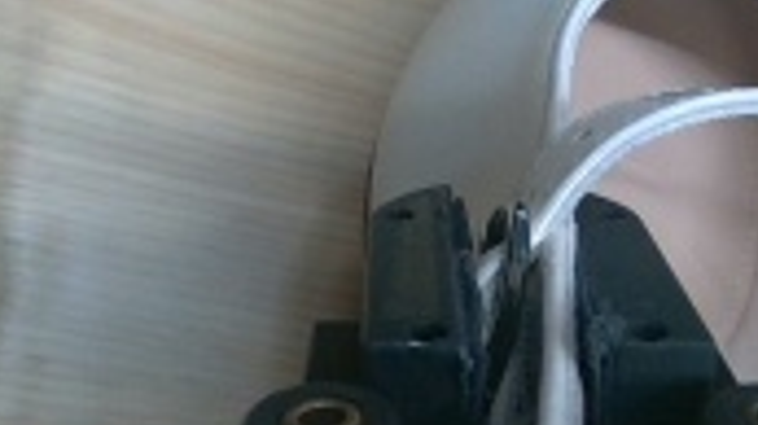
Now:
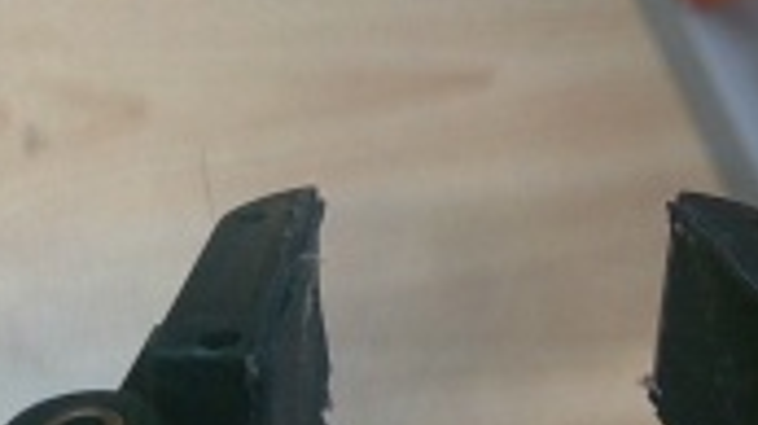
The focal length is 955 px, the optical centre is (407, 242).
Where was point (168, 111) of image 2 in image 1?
out of view
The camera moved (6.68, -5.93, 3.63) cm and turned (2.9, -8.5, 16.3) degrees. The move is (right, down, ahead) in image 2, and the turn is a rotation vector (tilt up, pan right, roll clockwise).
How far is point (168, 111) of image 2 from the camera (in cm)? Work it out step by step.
Same point in image 1: out of view, so can't triangulate
Depth by eye: about 18.9 cm
